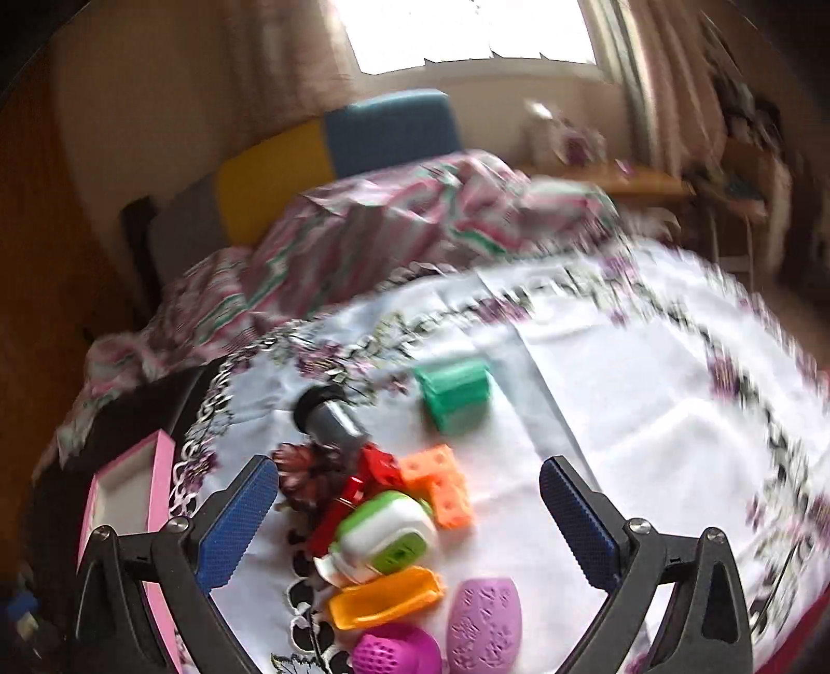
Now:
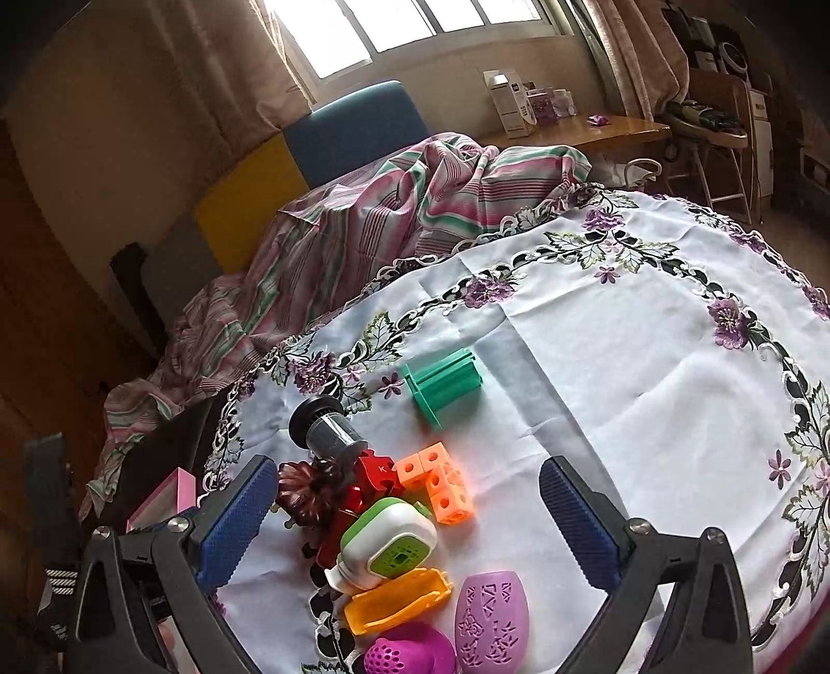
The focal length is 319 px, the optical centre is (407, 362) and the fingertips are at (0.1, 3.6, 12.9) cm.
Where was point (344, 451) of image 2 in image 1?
[346, 441]
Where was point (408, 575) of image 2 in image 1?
[403, 573]
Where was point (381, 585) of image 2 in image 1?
[374, 580]
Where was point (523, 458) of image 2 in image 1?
[525, 473]
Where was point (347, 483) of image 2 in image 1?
[347, 473]
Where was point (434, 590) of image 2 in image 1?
[430, 590]
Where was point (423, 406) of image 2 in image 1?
[434, 410]
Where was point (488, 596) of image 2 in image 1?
[486, 599]
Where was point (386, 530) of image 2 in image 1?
[390, 524]
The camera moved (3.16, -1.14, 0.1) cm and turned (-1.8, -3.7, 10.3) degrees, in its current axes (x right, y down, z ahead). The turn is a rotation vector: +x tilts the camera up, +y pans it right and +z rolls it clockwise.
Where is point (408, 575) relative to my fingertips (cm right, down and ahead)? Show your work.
Match in image 1: (403, 573)
Lens distortion: too large to triangulate
Depth by eye: about 17.4 cm
Right of the camera: about 0.0 cm
Down from the camera: about 13.9 cm
Offset = (right, down, depth) - fingertips = (0.0, 13.9, 17.4) - (0.1, 3.6, 12.9) = (-0.1, 10.3, 4.5) cm
Is that point where the fingertips would close? no
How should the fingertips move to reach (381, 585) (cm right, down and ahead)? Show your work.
Match in image 1: (374, 580)
Lens distortion: too large to triangulate
Depth by eye: about 17.3 cm
Right of the camera: about -1.8 cm
Down from the camera: about 14.8 cm
Offset = (right, down, depth) - fingertips = (-1.8, 14.8, 17.3) - (0.1, 3.6, 12.9) = (-1.9, 11.2, 4.4) cm
Is that point where the fingertips would close? no
